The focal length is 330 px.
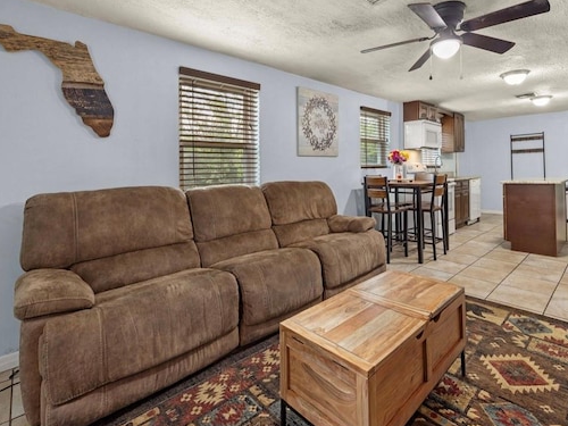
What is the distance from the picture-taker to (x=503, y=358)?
6.10ft

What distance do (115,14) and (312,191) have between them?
2198mm

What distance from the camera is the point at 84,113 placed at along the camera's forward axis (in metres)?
2.43

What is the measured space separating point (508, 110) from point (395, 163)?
11.8 feet

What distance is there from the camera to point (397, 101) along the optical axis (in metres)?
5.43

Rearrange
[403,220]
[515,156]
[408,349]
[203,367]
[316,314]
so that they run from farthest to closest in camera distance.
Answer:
[515,156], [403,220], [203,367], [316,314], [408,349]

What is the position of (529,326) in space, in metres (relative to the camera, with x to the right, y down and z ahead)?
(1.76, 0.81, 2.21)

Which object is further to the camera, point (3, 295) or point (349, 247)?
point (349, 247)

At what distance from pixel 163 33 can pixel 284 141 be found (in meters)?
1.53

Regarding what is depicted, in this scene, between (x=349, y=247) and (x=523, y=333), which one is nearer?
(x=523, y=333)

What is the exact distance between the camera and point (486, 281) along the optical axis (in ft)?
10.4

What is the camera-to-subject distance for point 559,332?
2114 mm

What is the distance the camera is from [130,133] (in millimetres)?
2654

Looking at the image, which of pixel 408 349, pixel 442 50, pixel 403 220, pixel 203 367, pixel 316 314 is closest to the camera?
pixel 408 349

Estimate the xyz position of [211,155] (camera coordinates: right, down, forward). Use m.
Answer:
(-0.68, -0.55, 3.18)

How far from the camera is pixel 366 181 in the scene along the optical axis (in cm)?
420

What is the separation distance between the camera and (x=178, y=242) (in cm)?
243

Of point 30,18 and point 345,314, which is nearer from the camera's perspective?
point 345,314

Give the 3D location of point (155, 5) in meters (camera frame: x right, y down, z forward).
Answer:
(-0.87, -1.41, 2.31)

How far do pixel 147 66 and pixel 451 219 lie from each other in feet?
16.3

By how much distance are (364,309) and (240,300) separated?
829 millimetres

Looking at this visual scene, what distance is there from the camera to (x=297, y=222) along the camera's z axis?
324 centimetres

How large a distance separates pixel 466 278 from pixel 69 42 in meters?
3.95
